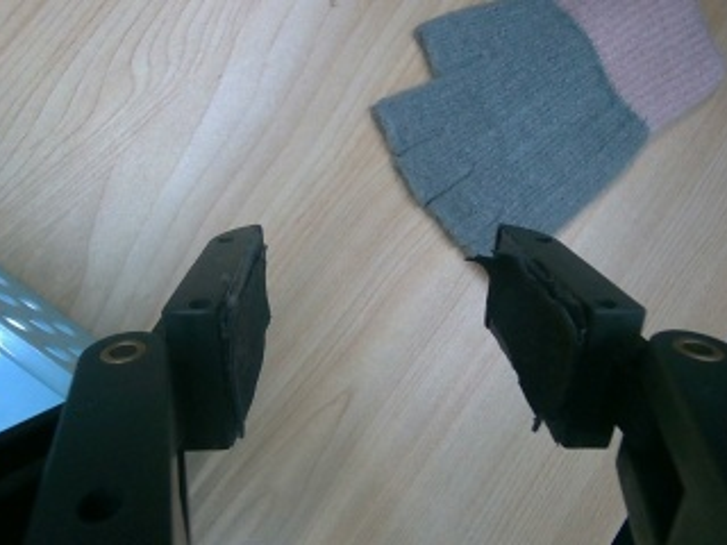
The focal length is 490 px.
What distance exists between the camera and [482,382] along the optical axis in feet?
0.683

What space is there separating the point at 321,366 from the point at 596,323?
0.138 metres

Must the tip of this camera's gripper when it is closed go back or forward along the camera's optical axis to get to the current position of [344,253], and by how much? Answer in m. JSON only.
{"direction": "forward", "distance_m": 0.096}

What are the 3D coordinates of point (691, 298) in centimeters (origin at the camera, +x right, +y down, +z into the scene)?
(14.8, 1.2, 22.6)

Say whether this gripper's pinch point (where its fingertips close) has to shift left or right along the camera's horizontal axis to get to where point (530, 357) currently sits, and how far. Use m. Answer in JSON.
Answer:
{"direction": "right", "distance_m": 0.026}

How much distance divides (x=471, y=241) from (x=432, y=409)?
72mm

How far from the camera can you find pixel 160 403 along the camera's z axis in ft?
0.207

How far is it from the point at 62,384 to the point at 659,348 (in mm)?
121

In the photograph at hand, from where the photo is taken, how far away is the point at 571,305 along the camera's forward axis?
8.2cm

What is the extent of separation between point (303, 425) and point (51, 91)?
6.85 inches

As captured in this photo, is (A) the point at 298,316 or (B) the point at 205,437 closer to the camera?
(B) the point at 205,437

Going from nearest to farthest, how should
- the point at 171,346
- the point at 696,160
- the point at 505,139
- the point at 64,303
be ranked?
the point at 171,346 → the point at 64,303 → the point at 505,139 → the point at 696,160

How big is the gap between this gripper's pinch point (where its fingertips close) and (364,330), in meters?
0.095

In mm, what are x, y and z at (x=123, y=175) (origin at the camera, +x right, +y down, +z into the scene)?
(-99, -40, 200)

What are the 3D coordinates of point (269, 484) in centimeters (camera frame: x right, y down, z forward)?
(-3.7, 8.3, 19.1)

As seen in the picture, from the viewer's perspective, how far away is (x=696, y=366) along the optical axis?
70 mm

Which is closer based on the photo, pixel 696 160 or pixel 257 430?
pixel 257 430

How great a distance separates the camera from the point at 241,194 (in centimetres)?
20.5

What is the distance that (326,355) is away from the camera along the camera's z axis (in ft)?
0.660

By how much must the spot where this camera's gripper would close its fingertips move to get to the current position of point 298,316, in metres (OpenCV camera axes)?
(-0.032, 0.016, 0.090)

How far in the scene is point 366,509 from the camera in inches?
7.68

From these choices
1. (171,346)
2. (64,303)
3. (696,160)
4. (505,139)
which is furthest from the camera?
(696,160)

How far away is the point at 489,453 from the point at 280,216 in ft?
0.429

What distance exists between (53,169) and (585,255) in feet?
0.753

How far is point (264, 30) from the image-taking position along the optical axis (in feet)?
0.710

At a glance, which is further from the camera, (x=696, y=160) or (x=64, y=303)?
(x=696, y=160)

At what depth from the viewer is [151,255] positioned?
0.646 feet
